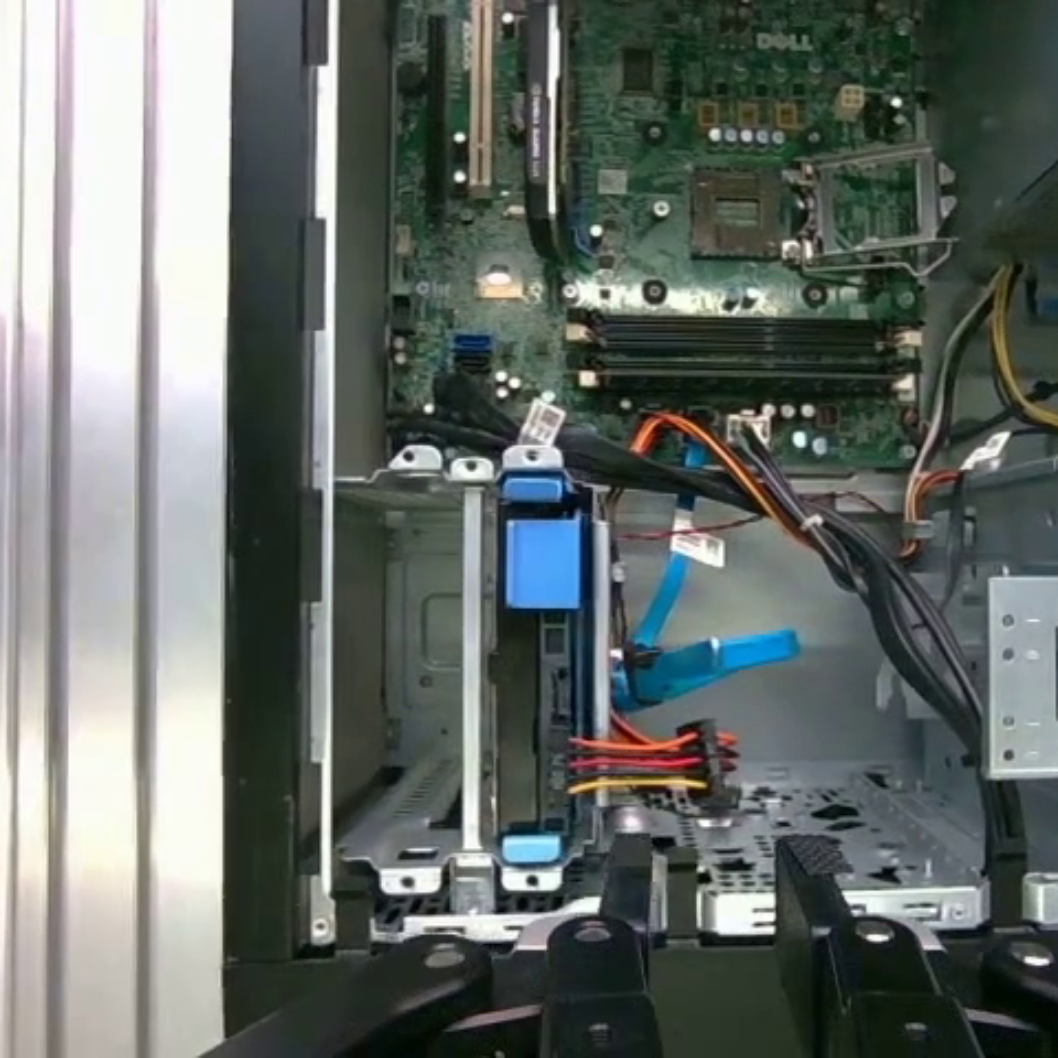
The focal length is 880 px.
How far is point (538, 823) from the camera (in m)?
0.260
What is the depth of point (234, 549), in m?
0.236
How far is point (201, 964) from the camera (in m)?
0.404
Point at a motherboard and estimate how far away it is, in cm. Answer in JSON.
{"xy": [671, 203], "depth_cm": 40.5}
